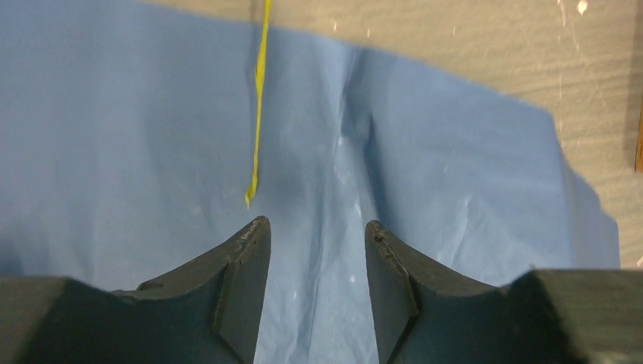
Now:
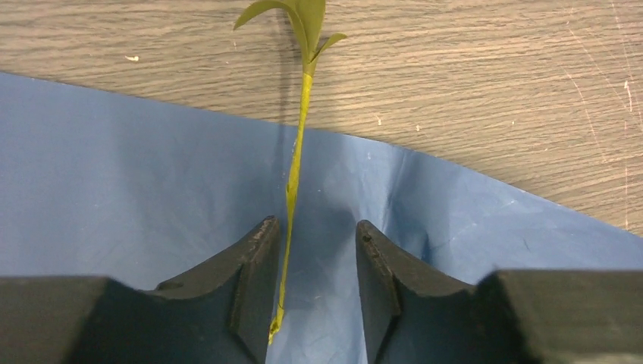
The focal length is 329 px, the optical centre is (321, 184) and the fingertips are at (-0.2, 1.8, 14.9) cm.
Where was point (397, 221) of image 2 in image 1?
[350, 108]
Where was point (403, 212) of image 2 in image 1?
[354, 98]
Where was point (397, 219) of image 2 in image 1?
[350, 107]
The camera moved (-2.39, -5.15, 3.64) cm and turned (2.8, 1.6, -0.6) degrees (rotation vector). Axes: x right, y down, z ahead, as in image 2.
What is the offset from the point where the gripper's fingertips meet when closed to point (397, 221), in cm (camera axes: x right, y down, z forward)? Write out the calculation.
Match in image 1: (350, 108)
Lens distortion: small
Without the rotation = (350, 108) rotated by (-2.8, -1.6, 0.6) degrees = (341, 125)
Disparity in y = 125 - 221 = -96 px
Pixels from centre = 125 - 184 = -59 px
Depth = (focal length * move down - pixels from centre * move ahead) / disparity = (329 * (-5.15) - (-59) * 3.64) / (-96) = (-1694.35 - (-214.76)) / (-96) = -1479.59 / (-96) = 15.4 cm
Right of the camera = (x - centre x) * depth / focal length = (397 - 321) * 15.4 / 329 = 3.6 cm
Down from the camera = (y - centre y) * depth / focal length = (221 - 184) * 15.4 / 329 = 1.7 cm
From the fingertips = (right, down, depth) - fingertips = (3.6, 1.7, 15.4) - (-0.2, 1.8, 14.9) = (3.8, -0.1, 0.5) cm
Would the fingertips close on that exact spot? maybe
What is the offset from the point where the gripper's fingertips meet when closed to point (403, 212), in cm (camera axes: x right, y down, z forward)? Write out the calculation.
Match in image 1: (354, 98)
Lens distortion: small
Without the rotation = (354, 98) rotated by (-2.8, -1.6, 0.6) degrees = (345, 115)
Disparity in y = 115 - 212 = -97 px
Pixels from centre = 115 - 184 = -69 px
Depth = (focal length * move down - pixels from centre * move ahead) / disparity = (329 * (-5.15) - (-69) * 3.64) / (-97) = (-1694.35 - (-251.16)) / (-97) = -1443.19 / (-97) = 14.9 cm
Right of the camera = (x - centre x) * depth / focal length = (403 - 321) * 14.9 / 329 = 3.7 cm
Down from the camera = (y - centre y) * depth / focal length = (212 - 184) * 14.9 / 329 = 1.3 cm
From the fingertips = (right, down, depth) - fingertips = (3.7, 1.3, 14.9) - (-0.2, 1.8, 14.9) = (3.9, -0.5, 0.0) cm
Would the fingertips close on that exact spot? maybe
